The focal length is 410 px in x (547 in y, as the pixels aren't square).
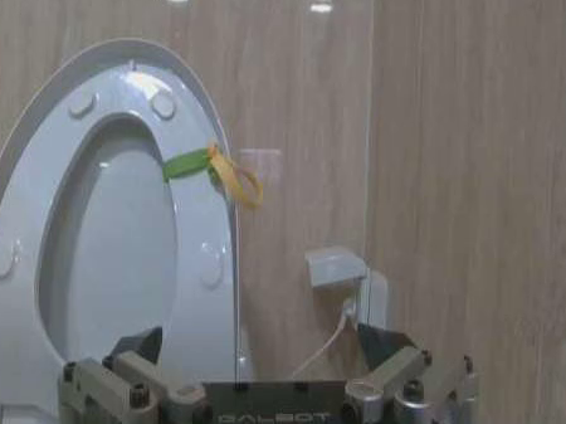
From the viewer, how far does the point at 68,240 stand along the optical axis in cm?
60.4

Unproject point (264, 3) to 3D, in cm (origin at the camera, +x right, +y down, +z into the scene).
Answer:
(-4.3, -35.1, 91.0)

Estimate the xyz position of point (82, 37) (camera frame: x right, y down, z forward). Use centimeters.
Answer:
(-44.4, -29.1, 86.1)

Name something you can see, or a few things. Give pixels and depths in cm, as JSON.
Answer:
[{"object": "white wall box", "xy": [337, 271], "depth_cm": 79.3}, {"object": "upright lid", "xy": [28, 157], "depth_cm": 59.1}]

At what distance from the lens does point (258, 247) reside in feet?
2.943

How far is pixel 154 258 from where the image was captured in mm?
629

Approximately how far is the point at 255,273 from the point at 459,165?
1.526ft

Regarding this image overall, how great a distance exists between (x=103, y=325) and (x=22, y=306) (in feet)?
0.386

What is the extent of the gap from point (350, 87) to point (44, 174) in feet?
2.084

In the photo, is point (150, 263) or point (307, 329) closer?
point (150, 263)

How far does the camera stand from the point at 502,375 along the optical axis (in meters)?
0.471

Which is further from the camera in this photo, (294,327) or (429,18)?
(294,327)

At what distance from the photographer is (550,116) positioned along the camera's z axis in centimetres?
41.2

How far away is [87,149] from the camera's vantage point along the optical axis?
0.615 m

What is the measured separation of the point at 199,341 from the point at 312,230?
1.407 ft

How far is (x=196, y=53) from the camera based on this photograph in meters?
0.893

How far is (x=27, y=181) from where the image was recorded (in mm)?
578

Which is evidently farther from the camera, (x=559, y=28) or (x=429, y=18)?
(x=429, y=18)
